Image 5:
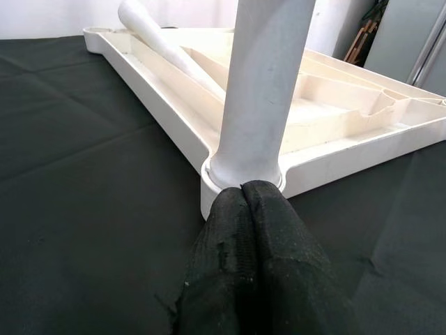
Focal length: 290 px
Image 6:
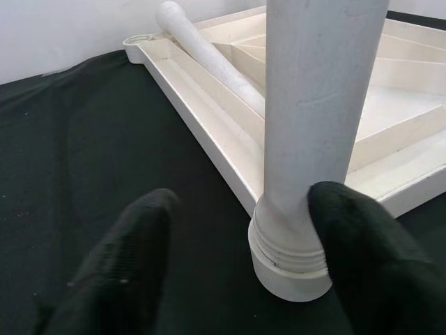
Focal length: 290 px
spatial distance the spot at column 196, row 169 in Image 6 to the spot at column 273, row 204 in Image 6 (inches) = 5
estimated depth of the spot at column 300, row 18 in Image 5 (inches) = 4
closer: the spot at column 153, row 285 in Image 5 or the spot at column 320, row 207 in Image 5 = spot at column 153, row 285 in Image 5
